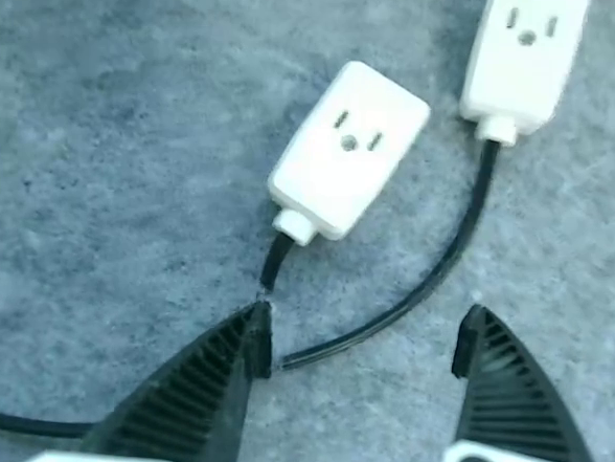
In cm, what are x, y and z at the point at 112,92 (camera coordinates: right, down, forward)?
(-6.5, -4.6, 15.7)

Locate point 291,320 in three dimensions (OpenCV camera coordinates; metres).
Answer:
(-0.005, 0.028, 0.149)

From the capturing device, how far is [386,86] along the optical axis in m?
0.147

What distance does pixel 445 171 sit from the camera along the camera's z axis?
0.533 feet

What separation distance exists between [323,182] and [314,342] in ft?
0.164

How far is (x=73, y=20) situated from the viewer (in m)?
0.161

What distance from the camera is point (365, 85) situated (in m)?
0.146

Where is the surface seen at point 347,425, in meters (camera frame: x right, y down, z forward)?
(0.012, 0.059, 0.145)

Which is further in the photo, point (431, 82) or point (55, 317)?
point (431, 82)

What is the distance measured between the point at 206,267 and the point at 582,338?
125 millimetres

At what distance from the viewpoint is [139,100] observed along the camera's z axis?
0.158 meters

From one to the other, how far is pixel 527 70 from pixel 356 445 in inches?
5.05

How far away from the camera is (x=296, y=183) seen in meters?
0.139

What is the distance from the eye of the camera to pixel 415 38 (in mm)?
171

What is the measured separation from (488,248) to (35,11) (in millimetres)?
173

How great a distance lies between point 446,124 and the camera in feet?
0.543

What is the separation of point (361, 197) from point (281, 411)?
2.72 inches

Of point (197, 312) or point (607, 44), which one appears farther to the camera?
point (607, 44)

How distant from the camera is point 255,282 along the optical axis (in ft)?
0.492

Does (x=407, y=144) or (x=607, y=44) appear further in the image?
(x=607, y=44)

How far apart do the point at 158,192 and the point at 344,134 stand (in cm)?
6.2
